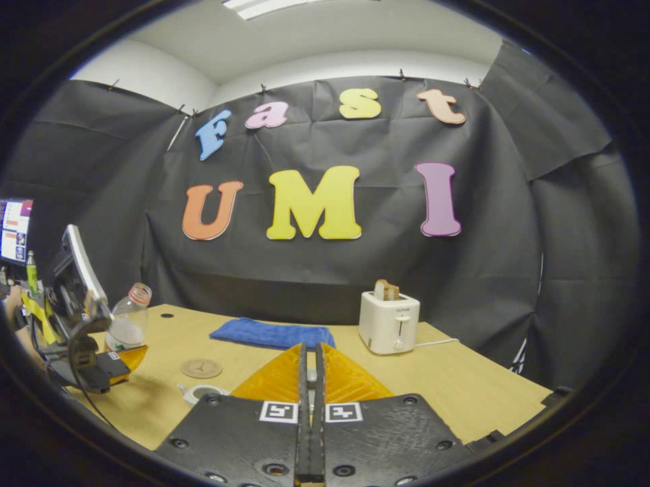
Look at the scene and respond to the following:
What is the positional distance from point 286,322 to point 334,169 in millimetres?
710

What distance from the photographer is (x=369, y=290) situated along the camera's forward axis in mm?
737

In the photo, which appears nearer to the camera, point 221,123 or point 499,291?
point 499,291

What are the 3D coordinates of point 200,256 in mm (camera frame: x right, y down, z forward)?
(-551, 65, 856)

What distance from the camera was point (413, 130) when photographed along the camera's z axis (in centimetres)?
76.7

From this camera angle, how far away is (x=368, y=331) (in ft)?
1.830

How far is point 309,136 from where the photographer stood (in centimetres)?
89.4

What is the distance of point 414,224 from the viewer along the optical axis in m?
0.709

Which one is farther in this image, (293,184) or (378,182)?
(293,184)

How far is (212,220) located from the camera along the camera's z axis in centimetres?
89.5

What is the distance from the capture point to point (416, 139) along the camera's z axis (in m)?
0.757

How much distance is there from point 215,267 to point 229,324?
1.016 feet

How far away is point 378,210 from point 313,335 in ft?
1.724

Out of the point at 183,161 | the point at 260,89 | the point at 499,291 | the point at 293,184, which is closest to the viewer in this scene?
the point at 499,291

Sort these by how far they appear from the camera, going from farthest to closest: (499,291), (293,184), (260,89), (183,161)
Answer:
(260,89) > (183,161) > (293,184) > (499,291)

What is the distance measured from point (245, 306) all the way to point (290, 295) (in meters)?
0.201

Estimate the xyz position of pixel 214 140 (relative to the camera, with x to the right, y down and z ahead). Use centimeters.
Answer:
(-64.3, -69.9, 103.0)

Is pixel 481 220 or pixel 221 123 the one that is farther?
pixel 221 123

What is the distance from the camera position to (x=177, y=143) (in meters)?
1.054

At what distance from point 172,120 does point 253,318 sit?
5.300ft

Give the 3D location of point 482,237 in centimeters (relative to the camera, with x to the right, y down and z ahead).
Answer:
(55.4, -2.9, 62.0)

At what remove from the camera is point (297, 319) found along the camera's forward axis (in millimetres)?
774

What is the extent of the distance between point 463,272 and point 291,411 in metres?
0.767
